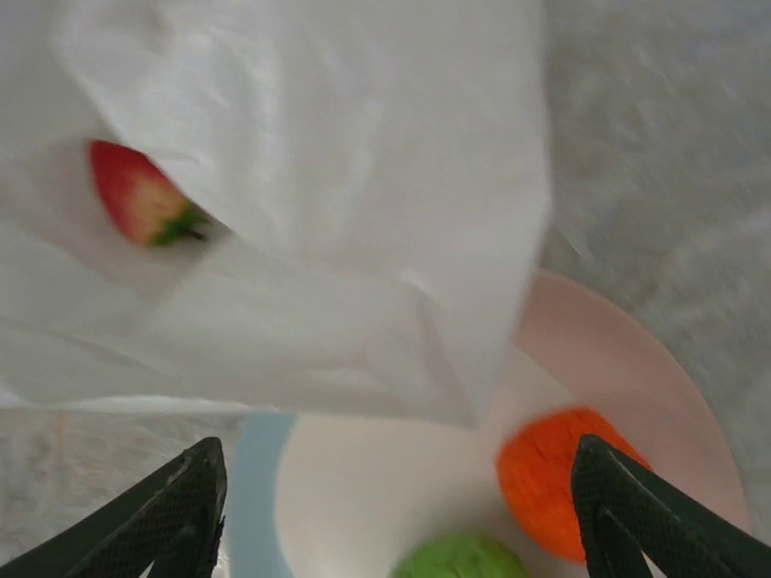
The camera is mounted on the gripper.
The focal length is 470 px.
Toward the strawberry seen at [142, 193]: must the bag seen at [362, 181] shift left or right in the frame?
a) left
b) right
a) left
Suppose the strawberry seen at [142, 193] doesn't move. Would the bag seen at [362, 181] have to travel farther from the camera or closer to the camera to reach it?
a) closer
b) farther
b) farther
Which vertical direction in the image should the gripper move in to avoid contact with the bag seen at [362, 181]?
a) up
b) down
b) down
